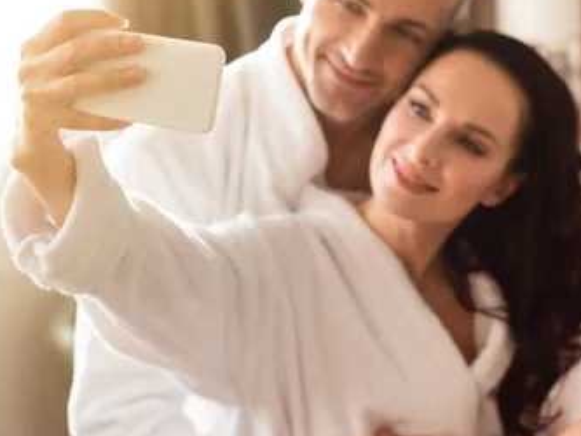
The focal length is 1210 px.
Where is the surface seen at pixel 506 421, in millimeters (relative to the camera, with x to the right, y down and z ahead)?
(272, 256, 1525)

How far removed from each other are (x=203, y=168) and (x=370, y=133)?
0.82 feet

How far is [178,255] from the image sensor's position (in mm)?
1289

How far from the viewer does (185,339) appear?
1.31 meters

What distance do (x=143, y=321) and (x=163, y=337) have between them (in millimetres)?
38

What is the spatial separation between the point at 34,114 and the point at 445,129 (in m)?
0.53

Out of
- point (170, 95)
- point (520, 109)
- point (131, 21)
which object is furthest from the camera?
point (131, 21)

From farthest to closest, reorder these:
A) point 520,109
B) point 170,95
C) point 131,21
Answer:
point 131,21
point 520,109
point 170,95

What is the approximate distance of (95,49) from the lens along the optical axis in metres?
1.12

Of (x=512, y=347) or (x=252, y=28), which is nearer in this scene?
(x=512, y=347)

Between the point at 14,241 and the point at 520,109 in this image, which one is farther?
the point at 520,109

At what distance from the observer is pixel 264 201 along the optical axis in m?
1.56

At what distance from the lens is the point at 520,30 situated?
2.89m

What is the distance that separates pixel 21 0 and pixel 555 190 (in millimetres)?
1336

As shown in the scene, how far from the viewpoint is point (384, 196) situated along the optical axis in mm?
1437

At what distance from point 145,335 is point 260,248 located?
0.66 ft

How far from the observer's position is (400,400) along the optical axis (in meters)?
1.45

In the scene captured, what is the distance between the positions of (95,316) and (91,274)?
154 mm

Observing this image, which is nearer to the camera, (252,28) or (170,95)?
(170,95)

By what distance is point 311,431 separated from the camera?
56.8 inches

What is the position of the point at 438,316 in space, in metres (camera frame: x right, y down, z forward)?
(0.19, 0.13, 1.54)

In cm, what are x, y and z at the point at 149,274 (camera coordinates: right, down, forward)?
(-15, 6, 125)

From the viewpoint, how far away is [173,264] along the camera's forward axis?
4.19ft
